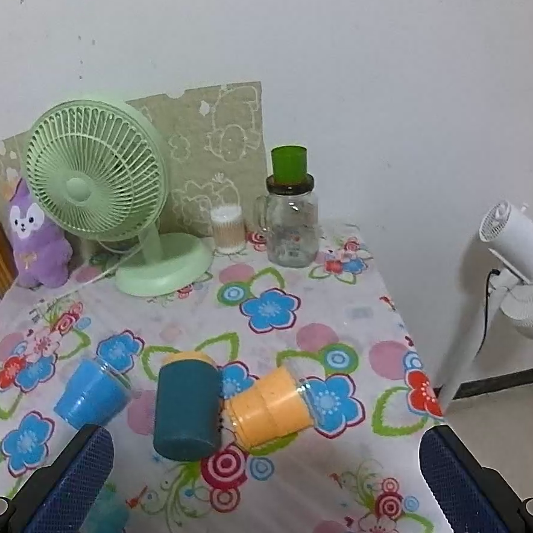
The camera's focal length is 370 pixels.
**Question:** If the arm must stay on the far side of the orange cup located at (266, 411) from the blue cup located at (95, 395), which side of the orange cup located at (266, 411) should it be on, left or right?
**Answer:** right

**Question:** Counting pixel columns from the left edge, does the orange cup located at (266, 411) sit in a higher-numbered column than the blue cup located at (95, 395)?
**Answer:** yes

